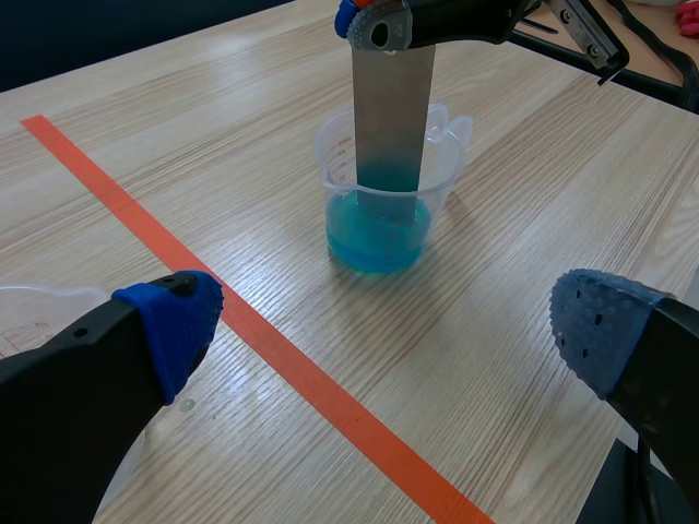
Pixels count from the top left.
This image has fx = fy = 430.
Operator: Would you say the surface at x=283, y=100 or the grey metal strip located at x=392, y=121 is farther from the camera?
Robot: the surface at x=283, y=100
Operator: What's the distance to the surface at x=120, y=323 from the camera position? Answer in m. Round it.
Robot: roughly 0.08 m
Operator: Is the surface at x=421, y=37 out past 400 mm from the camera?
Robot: nope
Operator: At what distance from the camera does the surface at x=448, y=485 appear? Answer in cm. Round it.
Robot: roughly 22 cm
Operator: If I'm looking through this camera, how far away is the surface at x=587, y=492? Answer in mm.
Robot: roughly 225 mm
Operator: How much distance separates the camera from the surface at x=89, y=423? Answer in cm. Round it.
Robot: roughly 7 cm
